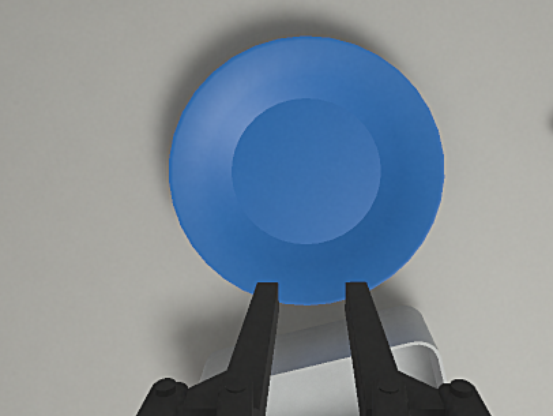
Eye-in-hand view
How far must you still advance to be level with the bin at pixel (330, 392)? Roughly is fine. About 23 cm.
How far must you still advance to be level with the plate at pixel (307, 169)? Roughly is fine. About 22 cm.
How far must you still advance to be level with point (361, 8)? Roughly is fine. About 22 cm.
How far must you still advance to be level with point (219, 208)? Roughly is fine. About 22 cm.
Which vertical adjustment, up or down in the camera picture, aims the jaws straight at the bin at pixel (330, 392)? Down.
